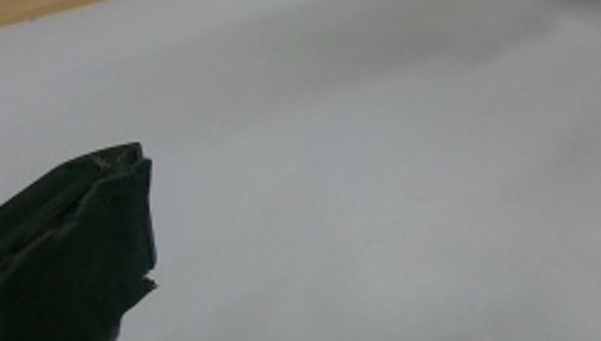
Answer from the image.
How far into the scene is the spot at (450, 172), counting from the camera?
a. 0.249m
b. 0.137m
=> a.
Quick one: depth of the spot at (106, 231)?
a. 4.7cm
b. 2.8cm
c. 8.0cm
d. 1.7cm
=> c.
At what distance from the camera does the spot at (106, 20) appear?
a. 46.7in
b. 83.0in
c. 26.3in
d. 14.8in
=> d.
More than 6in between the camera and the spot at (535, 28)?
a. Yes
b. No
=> a.
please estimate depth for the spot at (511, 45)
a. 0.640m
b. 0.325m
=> b.
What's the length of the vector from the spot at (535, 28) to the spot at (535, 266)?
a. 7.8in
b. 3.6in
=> a.
